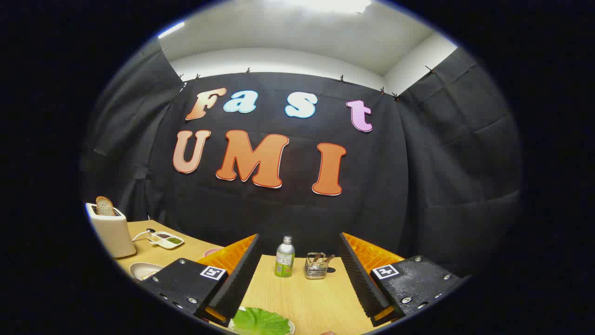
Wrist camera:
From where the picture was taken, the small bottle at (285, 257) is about forty-two centimetres away.
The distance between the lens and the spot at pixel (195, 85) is ninety-five centimetres.
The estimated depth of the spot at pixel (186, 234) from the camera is seventy-three centimetres.
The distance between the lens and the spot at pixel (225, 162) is seventy-nine centimetres.
